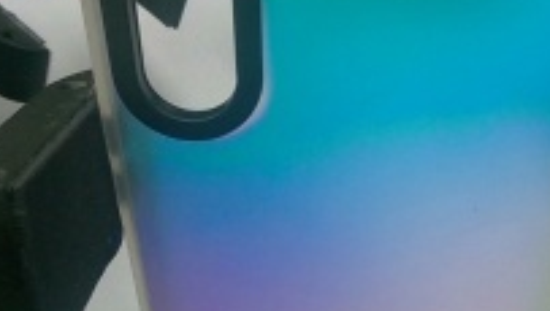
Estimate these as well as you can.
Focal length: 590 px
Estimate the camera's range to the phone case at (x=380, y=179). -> About 8.1 cm
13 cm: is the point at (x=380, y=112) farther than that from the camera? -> No
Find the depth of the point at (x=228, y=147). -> About 8.1 cm
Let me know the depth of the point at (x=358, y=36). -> About 7.1 cm
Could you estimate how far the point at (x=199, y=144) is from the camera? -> About 8.2 cm
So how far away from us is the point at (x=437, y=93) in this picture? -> About 7.4 cm
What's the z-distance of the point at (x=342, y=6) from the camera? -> About 6.9 cm
